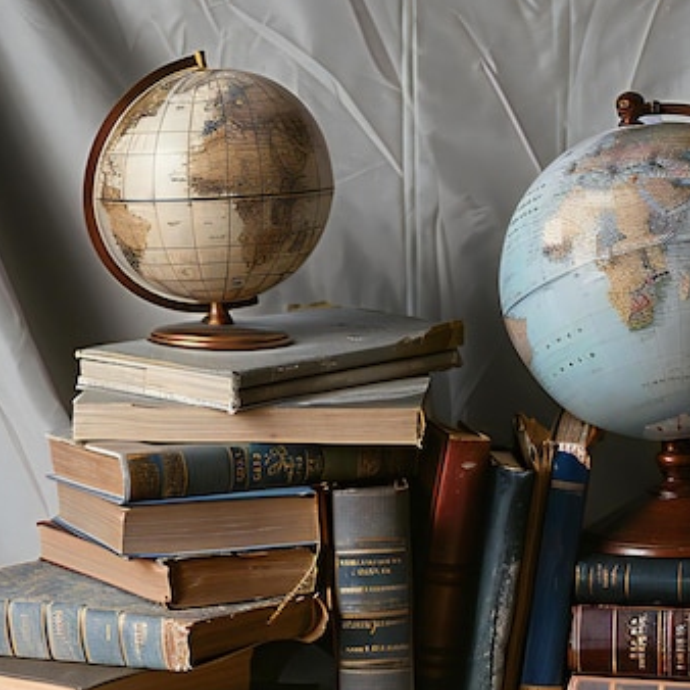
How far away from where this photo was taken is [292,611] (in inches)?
68.2

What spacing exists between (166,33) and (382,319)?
0.52 metres

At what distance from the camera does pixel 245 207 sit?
1.80 metres

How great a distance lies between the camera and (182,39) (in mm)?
2274

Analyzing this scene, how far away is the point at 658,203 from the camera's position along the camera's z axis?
1.70 metres

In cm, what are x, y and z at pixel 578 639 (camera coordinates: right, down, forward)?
(24, 30, 176)

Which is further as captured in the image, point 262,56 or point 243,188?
point 262,56

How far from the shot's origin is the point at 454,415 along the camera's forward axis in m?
2.25

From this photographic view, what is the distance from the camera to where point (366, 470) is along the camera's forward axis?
5.86 ft

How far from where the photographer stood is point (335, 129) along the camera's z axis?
7.40 ft

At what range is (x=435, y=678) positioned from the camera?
5.97 feet

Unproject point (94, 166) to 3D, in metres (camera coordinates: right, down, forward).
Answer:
(-0.27, -0.19, 1.91)

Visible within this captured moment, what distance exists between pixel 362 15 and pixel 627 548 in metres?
0.81

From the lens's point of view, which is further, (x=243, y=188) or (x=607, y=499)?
(x=607, y=499)

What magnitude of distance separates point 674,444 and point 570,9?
62cm

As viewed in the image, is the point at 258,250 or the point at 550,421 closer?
the point at 258,250

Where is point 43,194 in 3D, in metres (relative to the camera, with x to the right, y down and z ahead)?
(-0.40, -0.20, 2.32)

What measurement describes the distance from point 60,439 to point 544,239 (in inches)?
21.6

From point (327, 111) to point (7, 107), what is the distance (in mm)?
424

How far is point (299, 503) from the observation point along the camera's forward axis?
1739 mm
